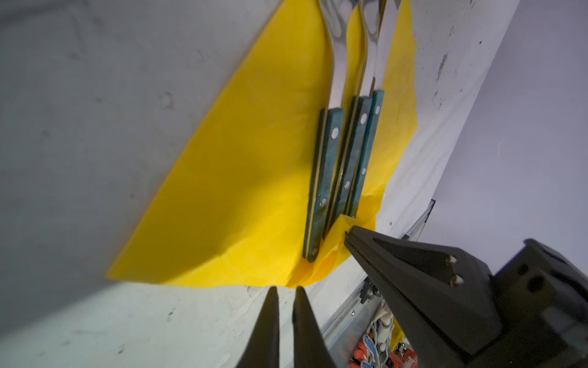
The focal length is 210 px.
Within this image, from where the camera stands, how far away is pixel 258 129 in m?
0.093

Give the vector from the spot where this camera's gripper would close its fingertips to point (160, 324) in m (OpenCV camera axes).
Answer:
(-0.062, 0.014, 0.006)

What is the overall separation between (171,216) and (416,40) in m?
0.209

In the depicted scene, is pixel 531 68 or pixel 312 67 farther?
pixel 531 68

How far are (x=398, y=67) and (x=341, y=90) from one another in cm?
8.2

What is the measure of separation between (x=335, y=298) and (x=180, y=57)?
0.308 m

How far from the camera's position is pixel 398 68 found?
0.517 feet

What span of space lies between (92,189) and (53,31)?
3.8cm

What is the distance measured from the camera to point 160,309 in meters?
0.097

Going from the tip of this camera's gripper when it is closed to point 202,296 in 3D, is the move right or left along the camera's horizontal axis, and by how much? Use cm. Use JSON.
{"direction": "left", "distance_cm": 4.6}

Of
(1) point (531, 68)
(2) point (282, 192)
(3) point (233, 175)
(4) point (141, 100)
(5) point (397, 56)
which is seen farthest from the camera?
(1) point (531, 68)

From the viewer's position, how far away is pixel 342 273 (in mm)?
269

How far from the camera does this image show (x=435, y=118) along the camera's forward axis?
0.297 meters

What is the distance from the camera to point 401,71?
0.163 metres

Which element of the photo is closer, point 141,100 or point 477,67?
point 141,100

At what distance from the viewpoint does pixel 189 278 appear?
98mm

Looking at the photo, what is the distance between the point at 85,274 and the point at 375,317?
763 mm

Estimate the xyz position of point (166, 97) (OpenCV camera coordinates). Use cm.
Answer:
(-3.9, -2.5, 6.7)

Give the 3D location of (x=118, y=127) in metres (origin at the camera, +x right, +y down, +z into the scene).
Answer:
(-0.051, -0.015, 0.061)

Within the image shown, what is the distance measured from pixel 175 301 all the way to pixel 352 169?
130mm

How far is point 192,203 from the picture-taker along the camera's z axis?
0.085m

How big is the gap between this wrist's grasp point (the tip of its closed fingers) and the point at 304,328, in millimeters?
26

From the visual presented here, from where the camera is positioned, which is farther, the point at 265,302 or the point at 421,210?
the point at 421,210

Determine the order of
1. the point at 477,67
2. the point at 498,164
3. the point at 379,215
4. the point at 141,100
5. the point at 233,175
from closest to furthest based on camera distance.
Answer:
the point at 141,100 → the point at 233,175 → the point at 379,215 → the point at 477,67 → the point at 498,164

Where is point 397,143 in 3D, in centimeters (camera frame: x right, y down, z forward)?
(11.3, -3.6, 21.4)

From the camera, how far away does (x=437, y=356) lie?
0.354 ft

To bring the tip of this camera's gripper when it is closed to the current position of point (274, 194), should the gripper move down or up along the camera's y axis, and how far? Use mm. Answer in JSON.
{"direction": "up", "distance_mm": 44}
